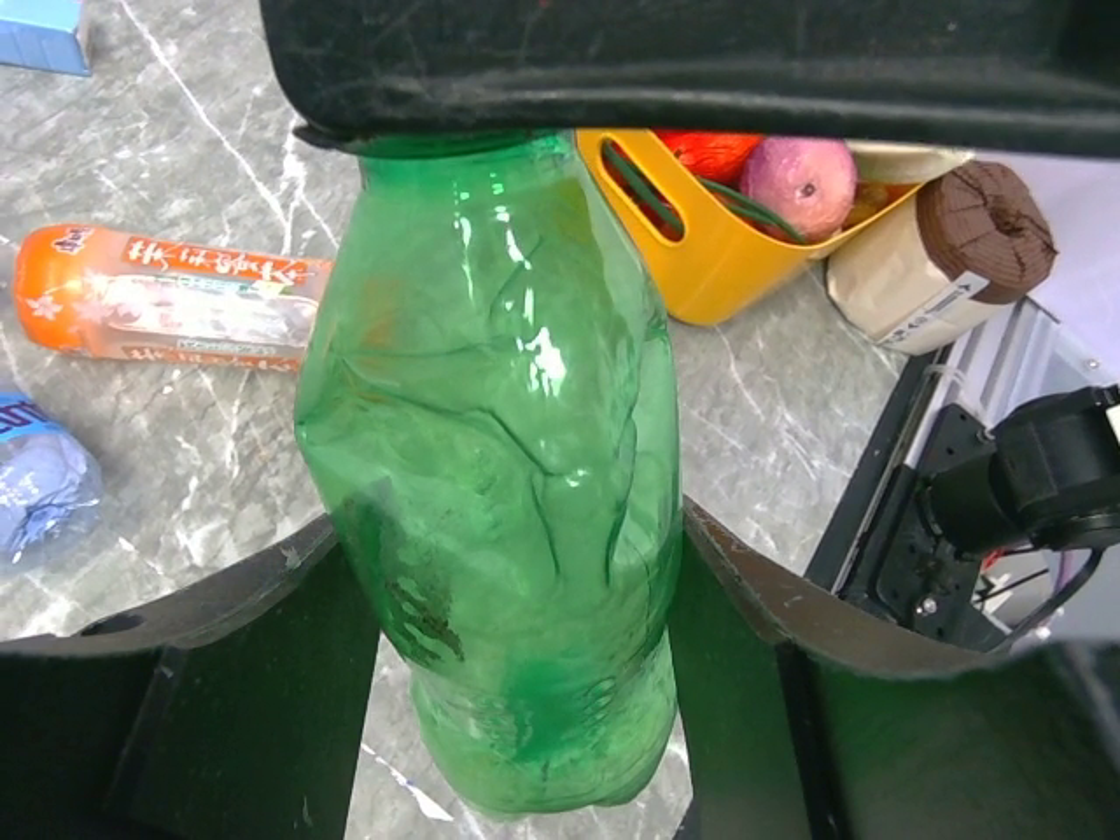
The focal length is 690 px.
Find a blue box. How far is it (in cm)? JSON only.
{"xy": [44, 34], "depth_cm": 39.9}
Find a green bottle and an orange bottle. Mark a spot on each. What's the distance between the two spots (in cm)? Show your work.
Green bottle: pixel (487, 398), depth ≈ 8.2 cm
Orange bottle: pixel (102, 293), depth ≈ 31.8 cm
Difference in the image plane ≈ 21.3 cm
Depth difference = 31.8 - 8.2 = 23.6 cm
Straight-line distance = sqrt(difference in the image plane^2 + depth difference^2) = sqrt(21.3^2 + 23.6^2) = 31.8 cm
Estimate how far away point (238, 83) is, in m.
0.462
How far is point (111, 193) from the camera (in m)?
0.401
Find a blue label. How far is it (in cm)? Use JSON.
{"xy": [32, 419], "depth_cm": 29.0}
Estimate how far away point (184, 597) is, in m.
0.087
